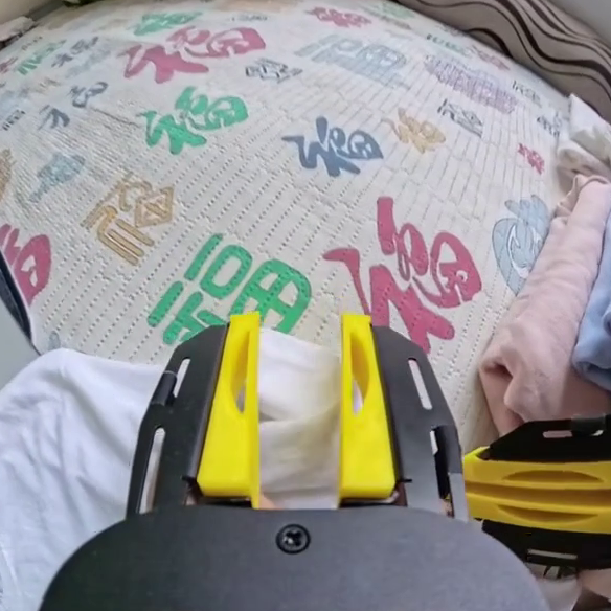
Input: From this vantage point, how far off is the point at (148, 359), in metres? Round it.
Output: I'd estimate 0.19 metres.
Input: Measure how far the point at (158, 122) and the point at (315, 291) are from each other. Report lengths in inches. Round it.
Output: Straight line: 10 inches.
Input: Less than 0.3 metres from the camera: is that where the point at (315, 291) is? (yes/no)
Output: Yes.
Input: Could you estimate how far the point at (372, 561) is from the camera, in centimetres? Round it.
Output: Looks like 4 centimetres.
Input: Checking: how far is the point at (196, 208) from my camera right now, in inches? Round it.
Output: I'd say 9 inches.
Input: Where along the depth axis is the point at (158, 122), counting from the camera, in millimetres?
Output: Looks like 264 millimetres.
